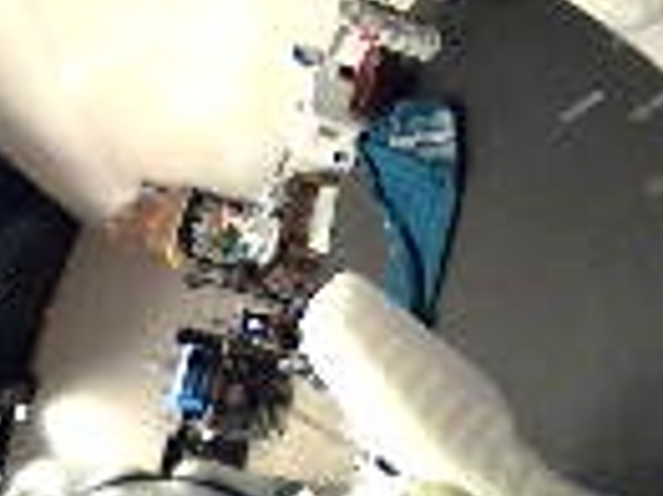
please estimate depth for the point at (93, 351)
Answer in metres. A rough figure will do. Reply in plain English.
From the lens, the point at (93, 351) is about 4.97 metres away.

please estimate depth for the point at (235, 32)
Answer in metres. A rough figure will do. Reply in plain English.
From the lens, the point at (235, 32) is about 1.15 metres away.

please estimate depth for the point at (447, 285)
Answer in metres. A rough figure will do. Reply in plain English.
From the lens, the point at (447, 285) is about 0.50 metres away.

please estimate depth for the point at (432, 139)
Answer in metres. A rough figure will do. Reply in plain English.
From the lens, the point at (432, 139) is about 0.55 metres away.

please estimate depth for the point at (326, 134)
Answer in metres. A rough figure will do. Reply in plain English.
From the lens, the point at (326, 134) is about 0.98 metres away.

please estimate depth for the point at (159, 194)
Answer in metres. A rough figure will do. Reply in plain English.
From the lens, the point at (159, 194) is about 2.63 metres away.

